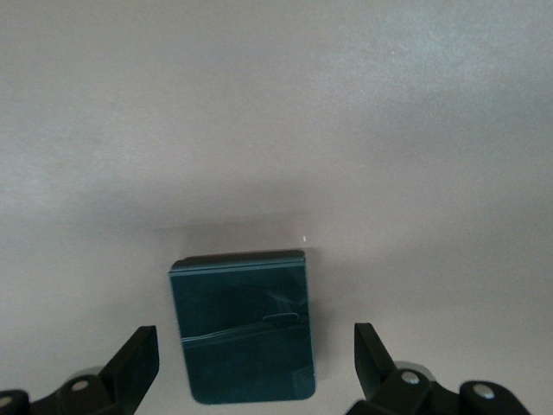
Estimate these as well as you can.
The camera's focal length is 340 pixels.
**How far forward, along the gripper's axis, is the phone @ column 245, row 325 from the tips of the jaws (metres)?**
0.013 m

